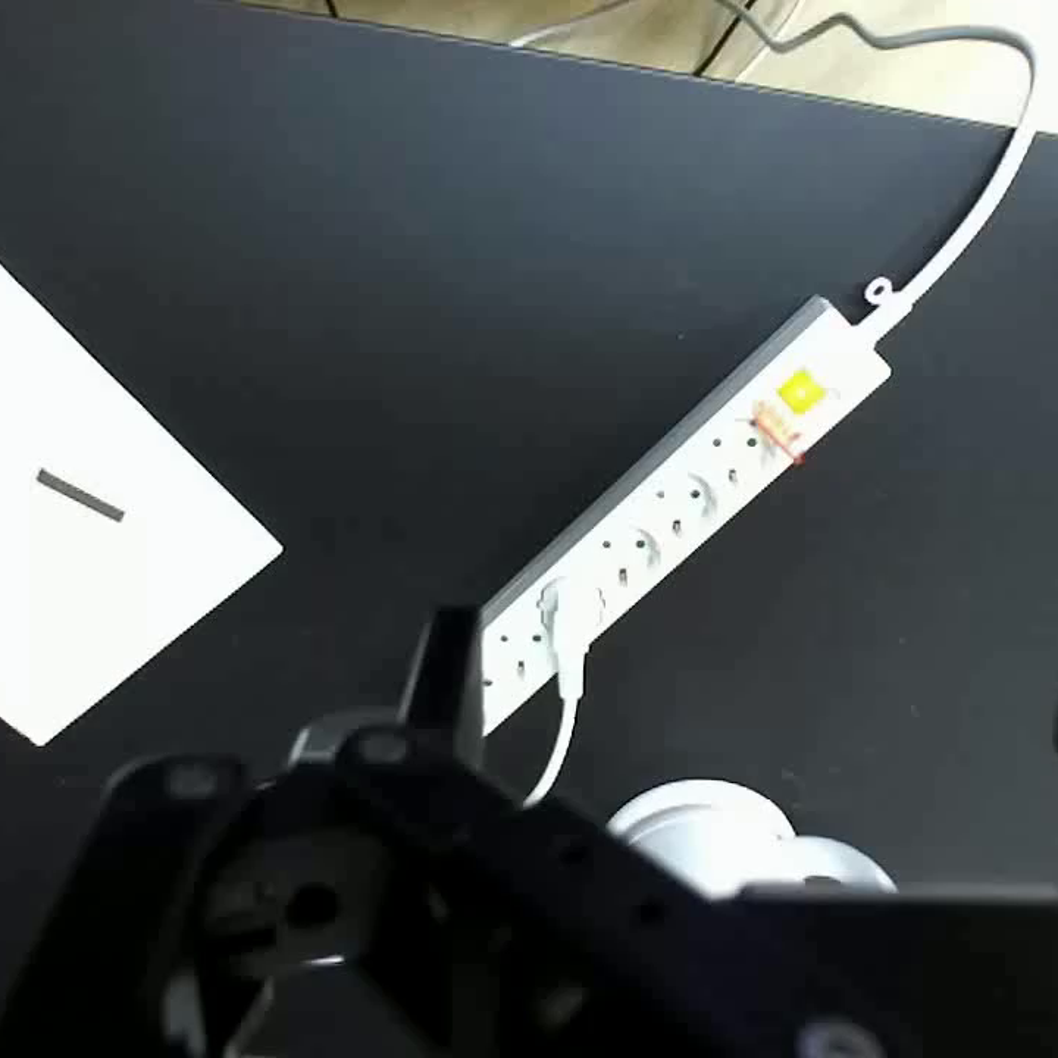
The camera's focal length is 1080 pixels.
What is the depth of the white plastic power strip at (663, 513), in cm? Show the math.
Physical size ≈ 5.7 cm
Endpoints: (626, 472), (695, 548)
Size in the image = sqrt((695 - 626)^2 + (548 - 472)^2) = 103 px
Depth = focal length * physical size / size in the image = 1080 * 5.7 / 103 = 59.8 cm
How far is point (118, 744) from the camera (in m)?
0.680
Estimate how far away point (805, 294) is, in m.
0.575
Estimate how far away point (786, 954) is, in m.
0.077
